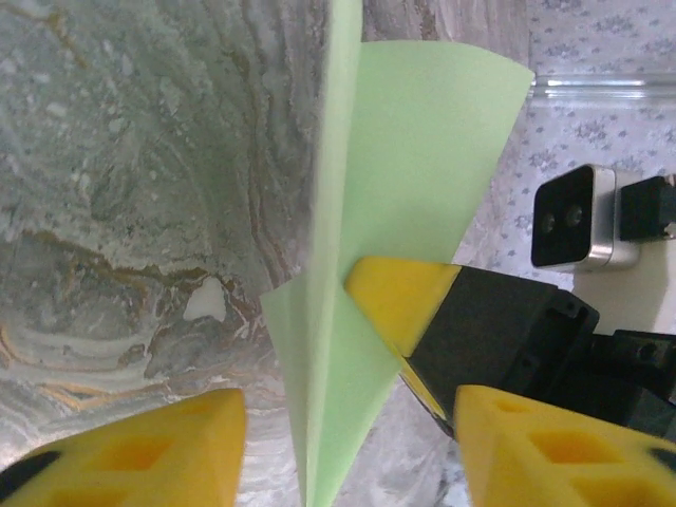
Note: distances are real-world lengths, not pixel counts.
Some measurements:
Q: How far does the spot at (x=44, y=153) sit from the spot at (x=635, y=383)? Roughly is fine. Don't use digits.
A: Seventeen centimetres
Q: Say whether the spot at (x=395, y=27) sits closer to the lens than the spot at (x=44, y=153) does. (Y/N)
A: N
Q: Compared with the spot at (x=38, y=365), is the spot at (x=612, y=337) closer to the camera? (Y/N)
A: N
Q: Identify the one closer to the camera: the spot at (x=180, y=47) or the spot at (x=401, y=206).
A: The spot at (x=180, y=47)
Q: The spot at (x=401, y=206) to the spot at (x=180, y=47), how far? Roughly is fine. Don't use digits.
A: Nine centimetres
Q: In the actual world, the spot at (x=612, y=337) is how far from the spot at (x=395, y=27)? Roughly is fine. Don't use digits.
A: Twenty centimetres
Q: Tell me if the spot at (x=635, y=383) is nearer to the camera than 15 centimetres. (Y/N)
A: Y
